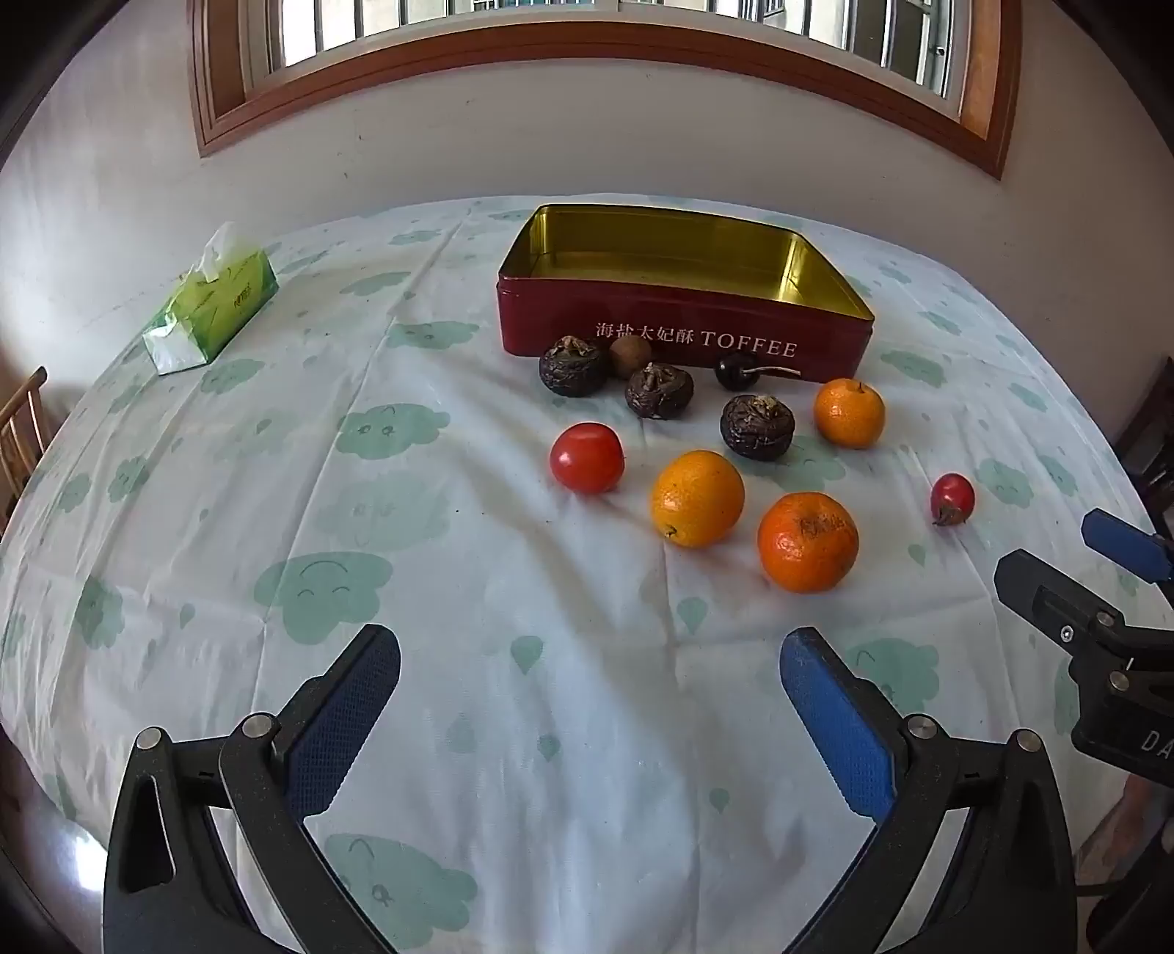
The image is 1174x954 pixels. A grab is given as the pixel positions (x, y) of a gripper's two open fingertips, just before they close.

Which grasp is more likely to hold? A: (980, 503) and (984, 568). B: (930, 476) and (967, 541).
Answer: B

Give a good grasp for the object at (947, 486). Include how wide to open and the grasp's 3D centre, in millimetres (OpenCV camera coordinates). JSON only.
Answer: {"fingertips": [[916, 477], [973, 539]], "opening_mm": 50, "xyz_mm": [194, 6, 191]}

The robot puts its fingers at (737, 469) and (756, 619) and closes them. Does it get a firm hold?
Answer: No

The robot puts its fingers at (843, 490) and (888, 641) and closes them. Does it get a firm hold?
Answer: No

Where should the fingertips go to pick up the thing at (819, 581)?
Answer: [[779, 487], [812, 641]]

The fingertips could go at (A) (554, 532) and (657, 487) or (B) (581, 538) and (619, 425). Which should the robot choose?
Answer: B

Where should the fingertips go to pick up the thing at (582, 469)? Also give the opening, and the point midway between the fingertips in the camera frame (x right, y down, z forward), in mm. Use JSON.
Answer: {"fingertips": [[531, 473], [642, 473]], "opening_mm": 49, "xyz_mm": [-2, -11, 199]}

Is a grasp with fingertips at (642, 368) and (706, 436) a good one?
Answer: No

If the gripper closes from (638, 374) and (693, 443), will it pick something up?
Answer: No

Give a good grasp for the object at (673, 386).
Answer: [[610, 412], [704, 388]]

